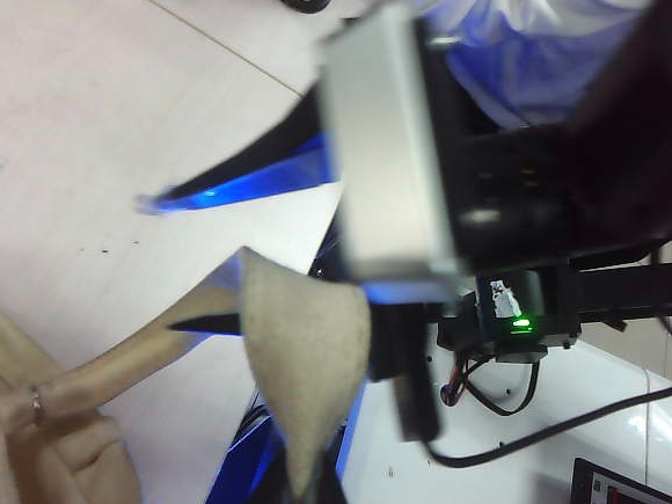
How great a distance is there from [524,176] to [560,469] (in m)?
0.459

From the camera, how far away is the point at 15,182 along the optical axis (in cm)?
39.7

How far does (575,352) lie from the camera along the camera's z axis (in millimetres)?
585

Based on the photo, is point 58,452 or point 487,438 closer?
point 58,452

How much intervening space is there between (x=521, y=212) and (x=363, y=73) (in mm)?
89

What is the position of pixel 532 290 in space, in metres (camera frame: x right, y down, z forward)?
(0.149, 0.029, 0.396)

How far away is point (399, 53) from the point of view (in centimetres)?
11.4

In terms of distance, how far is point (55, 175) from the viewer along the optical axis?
409 mm

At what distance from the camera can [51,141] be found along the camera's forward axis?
0.415m

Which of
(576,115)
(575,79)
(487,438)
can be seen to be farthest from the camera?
(575,79)

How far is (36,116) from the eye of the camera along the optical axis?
417mm

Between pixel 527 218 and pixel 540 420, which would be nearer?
pixel 527 218

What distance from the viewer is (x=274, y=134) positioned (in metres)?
0.202

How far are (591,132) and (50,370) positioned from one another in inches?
14.30

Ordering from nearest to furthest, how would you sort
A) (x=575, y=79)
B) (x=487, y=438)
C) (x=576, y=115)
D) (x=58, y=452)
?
1. (x=576, y=115)
2. (x=58, y=452)
3. (x=487, y=438)
4. (x=575, y=79)

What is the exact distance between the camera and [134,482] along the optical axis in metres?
0.369

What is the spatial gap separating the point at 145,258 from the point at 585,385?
47.7 centimetres

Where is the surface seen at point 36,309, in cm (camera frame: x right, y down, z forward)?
(-20.9, 4.1, 37.8)

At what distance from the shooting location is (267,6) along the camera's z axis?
53.8cm

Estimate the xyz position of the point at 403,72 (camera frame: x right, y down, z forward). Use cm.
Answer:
(1.5, -3.9, 11.4)

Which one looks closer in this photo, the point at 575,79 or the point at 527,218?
the point at 527,218

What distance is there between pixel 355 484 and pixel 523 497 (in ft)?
0.586

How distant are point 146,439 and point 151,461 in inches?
0.61
